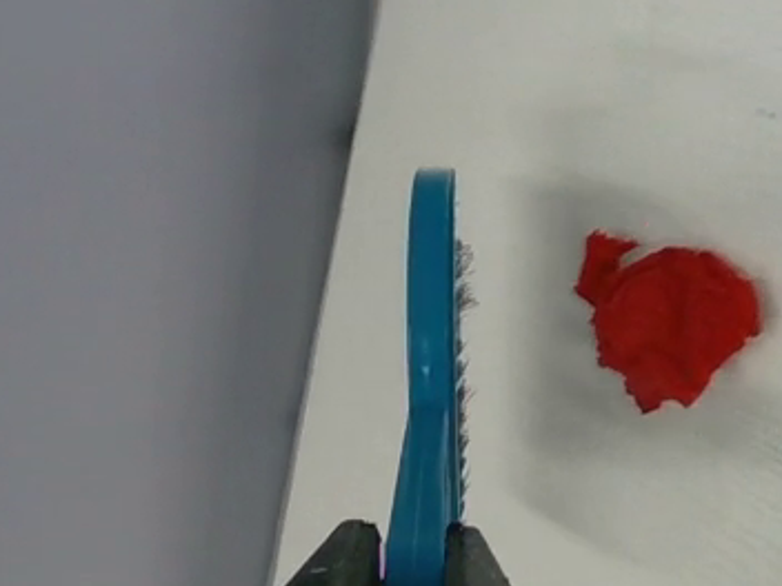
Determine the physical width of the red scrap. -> roughly 5.2 cm
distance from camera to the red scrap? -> roughly 26.1 cm
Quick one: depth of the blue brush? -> roughly 17.6 cm
